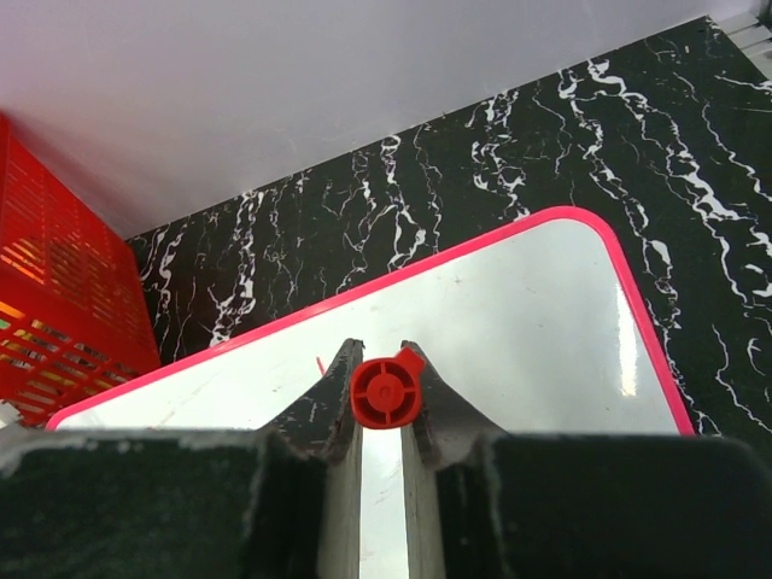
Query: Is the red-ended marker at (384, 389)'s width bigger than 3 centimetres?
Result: no
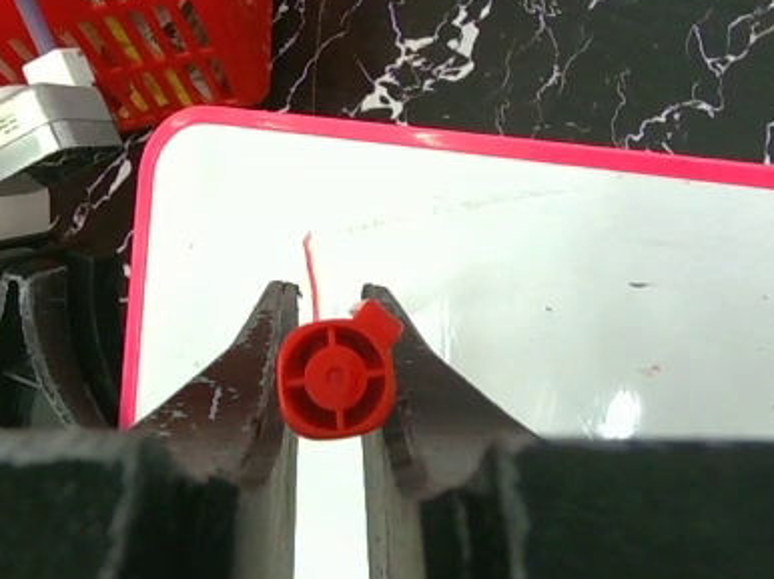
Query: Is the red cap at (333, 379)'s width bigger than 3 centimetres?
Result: no
